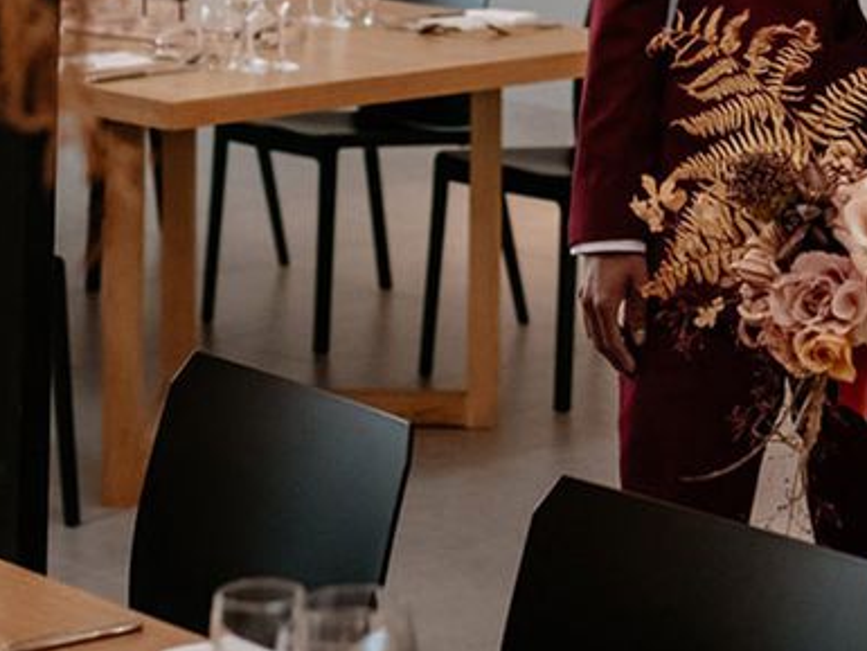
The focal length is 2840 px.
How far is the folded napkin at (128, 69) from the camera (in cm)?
632.0
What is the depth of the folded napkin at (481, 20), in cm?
706.6
